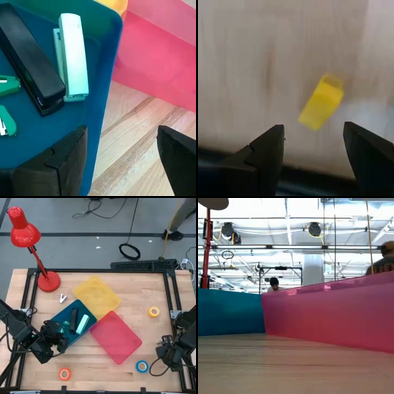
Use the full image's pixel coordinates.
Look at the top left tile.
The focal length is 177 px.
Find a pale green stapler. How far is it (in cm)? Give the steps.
Position in the image: (73, 57)
Edge pixels: (65, 13), (76, 100)
Size in pixels = √((76 − 65)² + (100 − 13)²) = 88 px
Real size ≈ 11.9 cm
Depth = focal length × real size / size in pixels = 177 × 11.9 / 88 = 23.9 cm
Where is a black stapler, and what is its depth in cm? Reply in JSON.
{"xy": [25, 57], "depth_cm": 20.1}
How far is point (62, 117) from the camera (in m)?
0.253
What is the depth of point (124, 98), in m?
0.304
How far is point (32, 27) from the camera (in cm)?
27.1
